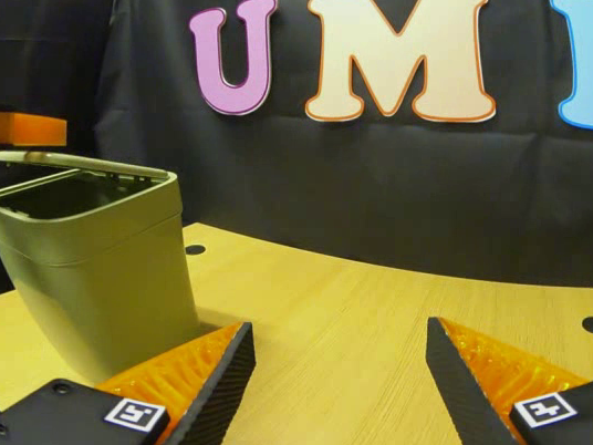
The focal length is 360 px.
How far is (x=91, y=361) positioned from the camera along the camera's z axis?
34.7cm

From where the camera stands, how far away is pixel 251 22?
720mm

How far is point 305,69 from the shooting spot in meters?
0.702

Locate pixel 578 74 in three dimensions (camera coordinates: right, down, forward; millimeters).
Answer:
(504, -282, 431)

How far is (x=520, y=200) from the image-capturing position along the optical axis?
22.71 inches

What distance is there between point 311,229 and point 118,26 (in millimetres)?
986

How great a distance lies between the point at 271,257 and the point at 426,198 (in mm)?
373

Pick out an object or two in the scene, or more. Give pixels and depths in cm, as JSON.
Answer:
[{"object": "bare worktop", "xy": [342, 423], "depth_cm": 37.6}, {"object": "bin", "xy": [105, 279], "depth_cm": 32.5}]

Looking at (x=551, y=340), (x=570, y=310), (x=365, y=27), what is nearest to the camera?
(x=551, y=340)

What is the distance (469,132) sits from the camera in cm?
58.4

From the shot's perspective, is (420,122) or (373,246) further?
(373,246)

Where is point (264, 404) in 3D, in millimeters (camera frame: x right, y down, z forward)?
(-49, 276, 413)

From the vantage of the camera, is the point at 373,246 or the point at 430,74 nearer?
the point at 430,74

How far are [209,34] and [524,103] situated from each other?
0.787m

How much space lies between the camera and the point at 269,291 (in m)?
0.675

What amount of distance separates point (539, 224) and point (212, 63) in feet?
2.894

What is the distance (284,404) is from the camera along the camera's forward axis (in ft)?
1.352

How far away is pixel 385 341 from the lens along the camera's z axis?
52.4cm
